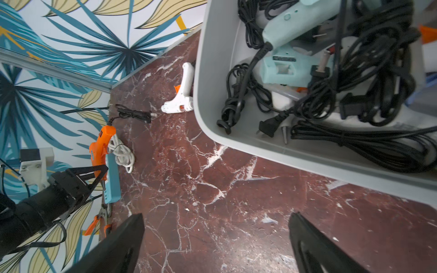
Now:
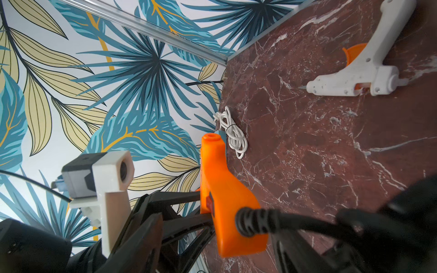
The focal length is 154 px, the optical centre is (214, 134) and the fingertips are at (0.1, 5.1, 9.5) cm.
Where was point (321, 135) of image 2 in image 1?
[173, 137]
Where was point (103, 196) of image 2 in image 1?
out of view
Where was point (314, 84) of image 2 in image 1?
[164, 106]
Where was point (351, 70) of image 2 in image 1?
[177, 98]
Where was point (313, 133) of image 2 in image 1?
[170, 137]
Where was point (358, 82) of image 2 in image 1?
[180, 104]
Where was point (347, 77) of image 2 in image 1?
[176, 102]
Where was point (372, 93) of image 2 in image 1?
[186, 110]
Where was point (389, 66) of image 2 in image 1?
[188, 96]
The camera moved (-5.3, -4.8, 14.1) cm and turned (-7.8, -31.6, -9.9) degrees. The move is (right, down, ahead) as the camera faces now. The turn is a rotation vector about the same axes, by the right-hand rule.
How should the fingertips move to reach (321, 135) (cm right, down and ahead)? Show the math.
In image 1: (173, 137)
Lens distortion: small
Without the rotation = (173, 137) rotated by (7.8, 31.6, 9.9) degrees = (262, 116)
Shift in x = 262 - 321 = -59 px
Pixels from centre = 262 - 214 = 48 px
Depth = (focal length · move right - pixels from centre · move ahead) / shift = (154 · (-5.3) - 48 · 14.1) / (-59) = (-816.2 - 676.8) / (-59) = -1493 / (-59) = 25.3 cm
Right of the camera = (x - centre x) · depth / focal length = (321 - 214) · 25.3 / 154 = 17.6 cm
Down from the camera = (y - centre y) · depth / focal length = (135 - 134) · 25.3 / 154 = 0.2 cm
Offset = (right, down, depth) - fingertips = (17.6, 0.2, 25.3) - (0.1, 5.1, 9.5) = (17.5, -4.9, 15.8) cm
Between the fingers? no
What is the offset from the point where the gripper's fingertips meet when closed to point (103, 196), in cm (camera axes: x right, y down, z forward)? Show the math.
In image 1: out of view, so can't triangulate
Depth ≈ 13.5 cm
Right of the camera ≈ -9.8 cm
Down from the camera ≈ 5.1 cm
Offset = (right, down, depth) - fingertips = (-9.8, 5.1, 13.5) - (0.1, 5.1, 9.5) = (-9.9, 0.0, 4.0) cm
Between the fingers? no
